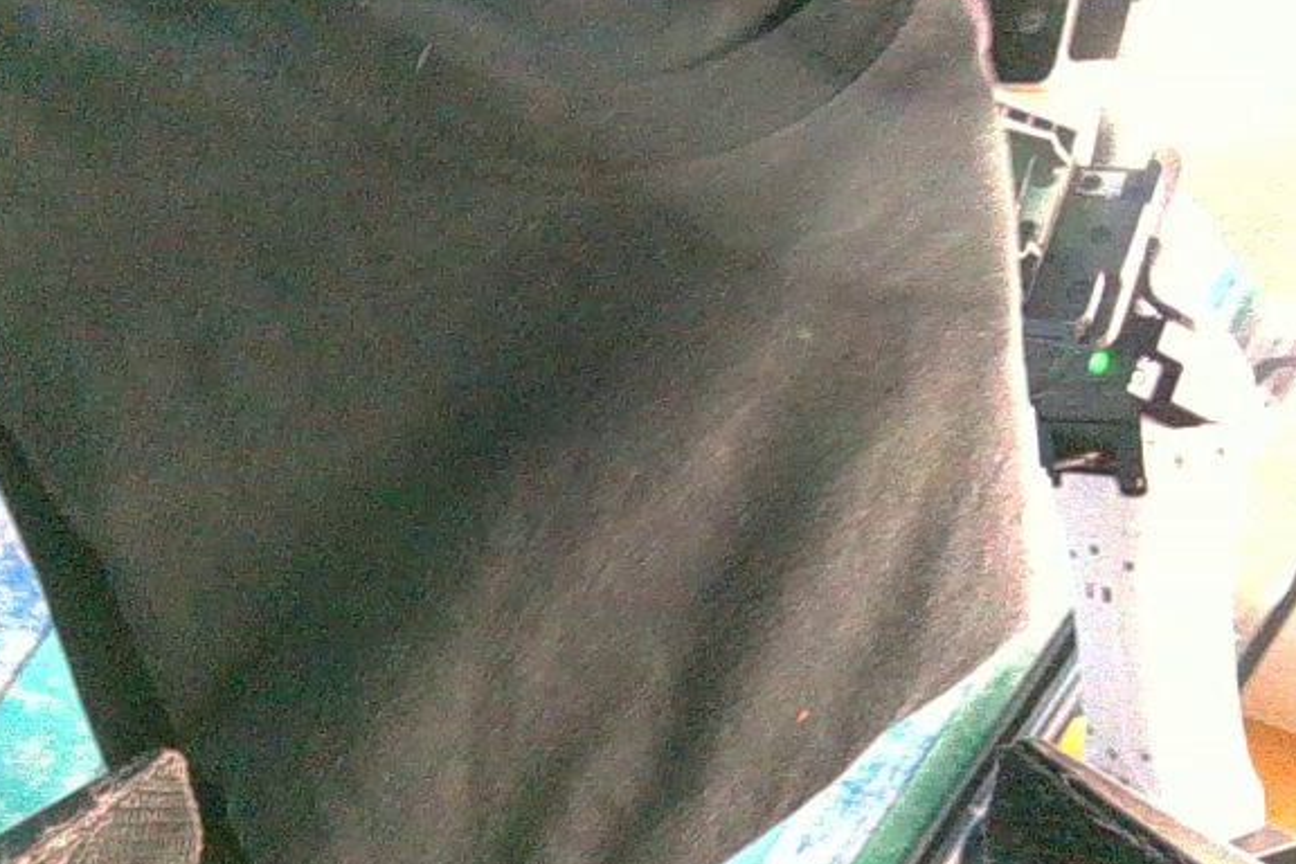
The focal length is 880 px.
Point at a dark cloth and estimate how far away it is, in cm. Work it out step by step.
Pixel: (487, 354)
Edges: (2, 488), (1022, 470)
Span in the image = √((1022 − 2)² + (488 − 470)²) = 1020 px
Physical span ≈ 23.0 cm
Distance from the camera = focal length × physical span ÷ span in the image = 880 × 23.0 ÷ 1020 = 19.8 cm
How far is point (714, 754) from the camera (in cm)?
19.8
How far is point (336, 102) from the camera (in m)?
0.186
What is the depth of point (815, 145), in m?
0.202
